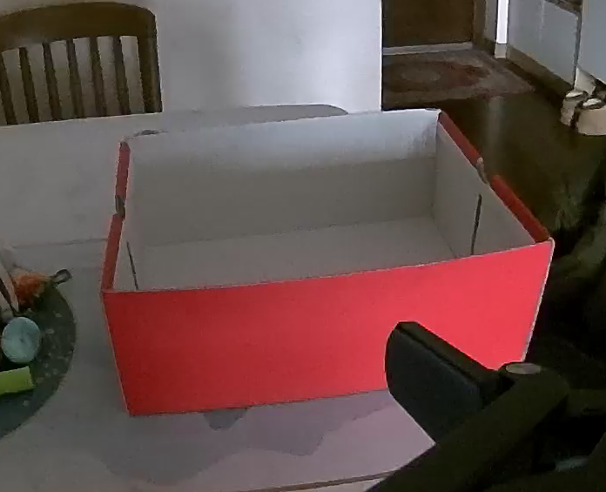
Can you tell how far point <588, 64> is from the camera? 2431 mm
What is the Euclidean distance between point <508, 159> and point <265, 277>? 1968 mm
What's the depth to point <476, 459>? 72 mm
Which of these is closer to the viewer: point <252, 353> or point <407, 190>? Point <252, 353>
